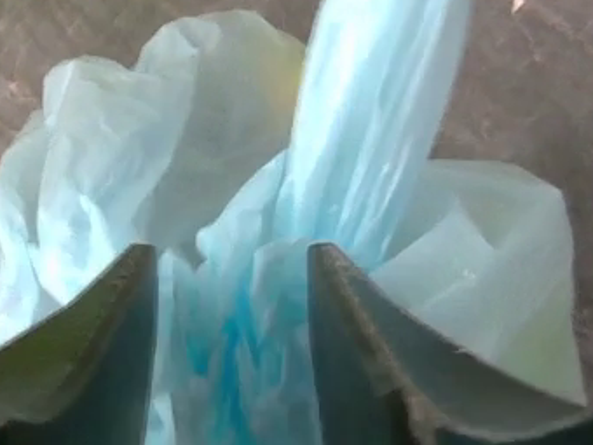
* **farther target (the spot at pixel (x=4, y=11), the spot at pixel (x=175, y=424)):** spot at pixel (x=4, y=11)
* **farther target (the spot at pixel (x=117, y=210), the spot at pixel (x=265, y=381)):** spot at pixel (x=117, y=210)
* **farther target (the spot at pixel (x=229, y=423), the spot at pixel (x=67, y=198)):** spot at pixel (x=67, y=198)
